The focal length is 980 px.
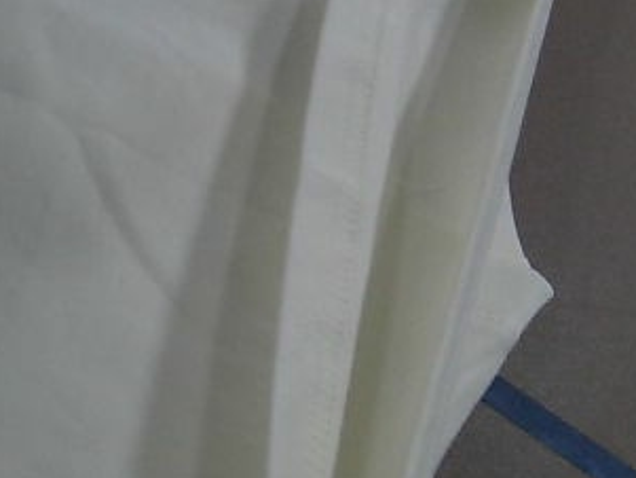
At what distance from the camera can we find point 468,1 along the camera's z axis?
1.080 ft

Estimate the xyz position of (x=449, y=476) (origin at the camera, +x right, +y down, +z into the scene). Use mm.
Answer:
(32, 58, 236)

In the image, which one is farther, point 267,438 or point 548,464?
point 548,464

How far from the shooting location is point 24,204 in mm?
226

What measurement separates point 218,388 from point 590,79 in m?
0.187

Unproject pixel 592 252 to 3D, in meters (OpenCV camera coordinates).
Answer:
(0.081, 0.005, 0.300)

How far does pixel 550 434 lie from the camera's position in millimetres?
257

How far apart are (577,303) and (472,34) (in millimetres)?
93

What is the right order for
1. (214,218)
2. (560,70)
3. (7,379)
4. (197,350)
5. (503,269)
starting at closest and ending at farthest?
(7,379) → (197,350) → (214,218) → (503,269) → (560,70)

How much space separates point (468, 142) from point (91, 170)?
0.372ft

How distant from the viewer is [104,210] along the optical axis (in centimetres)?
23.4

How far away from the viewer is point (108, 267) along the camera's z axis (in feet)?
0.743

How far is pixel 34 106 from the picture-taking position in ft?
0.789

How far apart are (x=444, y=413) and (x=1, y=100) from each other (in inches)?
5.16

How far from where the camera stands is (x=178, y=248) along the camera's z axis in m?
0.238

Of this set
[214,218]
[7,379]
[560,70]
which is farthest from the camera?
[560,70]

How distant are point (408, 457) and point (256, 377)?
0.039m

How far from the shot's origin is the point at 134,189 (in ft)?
0.791

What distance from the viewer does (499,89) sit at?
309 millimetres

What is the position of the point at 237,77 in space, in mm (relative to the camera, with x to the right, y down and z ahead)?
(-22, -45, 275)

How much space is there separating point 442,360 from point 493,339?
30 millimetres

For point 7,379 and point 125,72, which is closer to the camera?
point 7,379

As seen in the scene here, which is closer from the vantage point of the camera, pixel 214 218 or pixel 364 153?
pixel 214 218
